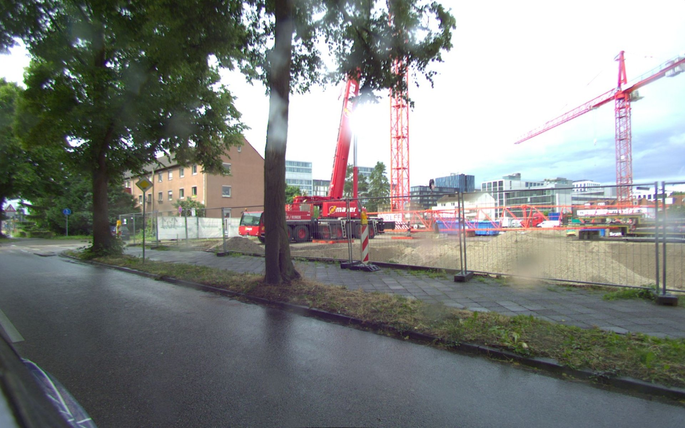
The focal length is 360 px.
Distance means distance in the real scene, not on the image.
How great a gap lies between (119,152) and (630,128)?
91240 mm

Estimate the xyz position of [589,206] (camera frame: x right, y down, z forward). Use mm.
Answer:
(21740, -551, 30616)

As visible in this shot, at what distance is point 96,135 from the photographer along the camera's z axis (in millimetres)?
13843

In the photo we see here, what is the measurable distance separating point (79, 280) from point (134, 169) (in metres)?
8.09

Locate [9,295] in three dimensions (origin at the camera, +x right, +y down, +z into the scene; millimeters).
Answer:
(-6992, 1714, 7593)

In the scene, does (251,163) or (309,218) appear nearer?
(309,218)

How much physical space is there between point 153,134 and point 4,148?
3450 cm

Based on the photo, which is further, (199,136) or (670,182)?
(199,136)

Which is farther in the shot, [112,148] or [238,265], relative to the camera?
[112,148]

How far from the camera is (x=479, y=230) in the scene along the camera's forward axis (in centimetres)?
3732

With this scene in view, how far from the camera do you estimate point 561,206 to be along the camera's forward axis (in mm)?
32028

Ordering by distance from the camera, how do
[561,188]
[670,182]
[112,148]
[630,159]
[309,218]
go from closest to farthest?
[670,182] → [561,188] → [309,218] → [112,148] → [630,159]

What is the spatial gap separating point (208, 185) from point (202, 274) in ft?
114

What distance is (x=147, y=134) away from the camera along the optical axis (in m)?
15.2

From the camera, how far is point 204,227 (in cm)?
3119

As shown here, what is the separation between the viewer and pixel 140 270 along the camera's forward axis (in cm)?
1128

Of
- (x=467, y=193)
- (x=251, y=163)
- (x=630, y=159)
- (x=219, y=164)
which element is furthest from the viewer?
(x=630, y=159)

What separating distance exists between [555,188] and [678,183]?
1.73 metres

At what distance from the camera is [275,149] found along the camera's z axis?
726 cm

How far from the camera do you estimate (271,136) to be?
24.0ft

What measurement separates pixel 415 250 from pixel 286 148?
20930 mm

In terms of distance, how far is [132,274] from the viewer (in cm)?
1125

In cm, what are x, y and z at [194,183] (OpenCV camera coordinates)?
(-1768, -348, 4415)
